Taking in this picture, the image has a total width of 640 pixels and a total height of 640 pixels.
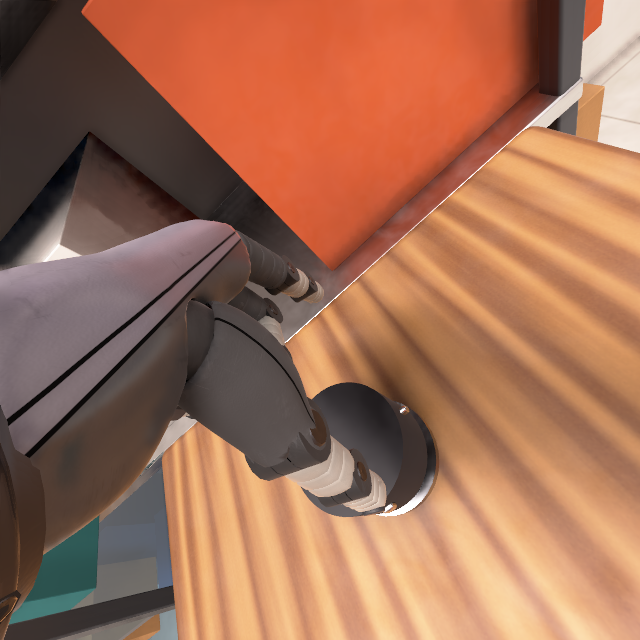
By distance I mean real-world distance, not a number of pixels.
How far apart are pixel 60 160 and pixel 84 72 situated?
18.1 cm

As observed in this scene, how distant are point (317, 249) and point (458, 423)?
1.077ft

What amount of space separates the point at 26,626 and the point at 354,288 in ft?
1.609

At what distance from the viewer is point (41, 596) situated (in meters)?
0.403

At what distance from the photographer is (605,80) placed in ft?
3.948

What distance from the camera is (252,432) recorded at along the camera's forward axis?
82 millimetres

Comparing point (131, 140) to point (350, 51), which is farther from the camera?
point (131, 140)

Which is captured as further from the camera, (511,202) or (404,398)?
(511,202)

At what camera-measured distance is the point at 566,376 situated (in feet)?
0.660

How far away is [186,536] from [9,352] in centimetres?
35.4

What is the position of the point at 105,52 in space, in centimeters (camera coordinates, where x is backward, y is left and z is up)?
(-59.9, 40.7, 50.8)

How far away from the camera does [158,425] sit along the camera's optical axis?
61mm

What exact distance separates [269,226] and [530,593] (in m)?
0.661

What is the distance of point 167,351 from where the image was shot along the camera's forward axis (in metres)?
0.060

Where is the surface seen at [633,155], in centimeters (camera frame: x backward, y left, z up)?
(-23.5, -23.4, 12.3)

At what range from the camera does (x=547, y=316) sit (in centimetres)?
22.1

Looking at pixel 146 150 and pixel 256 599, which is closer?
pixel 256 599

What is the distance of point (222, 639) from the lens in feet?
0.824

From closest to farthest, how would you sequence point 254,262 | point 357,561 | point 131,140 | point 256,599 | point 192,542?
point 254,262, point 357,561, point 256,599, point 192,542, point 131,140

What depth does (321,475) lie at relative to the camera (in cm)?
10.2

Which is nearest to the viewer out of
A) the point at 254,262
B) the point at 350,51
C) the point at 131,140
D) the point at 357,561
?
the point at 254,262

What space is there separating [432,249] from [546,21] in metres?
0.333

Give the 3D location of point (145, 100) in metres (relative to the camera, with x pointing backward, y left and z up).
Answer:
(-0.666, 0.369, 0.464)
